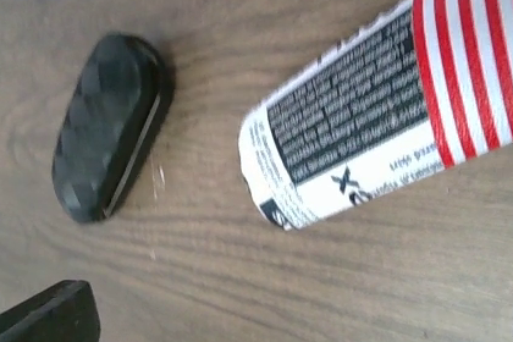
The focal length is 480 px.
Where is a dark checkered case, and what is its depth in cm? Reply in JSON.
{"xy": [123, 92], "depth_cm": 29.7}
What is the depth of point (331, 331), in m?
0.245
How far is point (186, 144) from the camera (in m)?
0.311
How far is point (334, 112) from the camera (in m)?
0.182
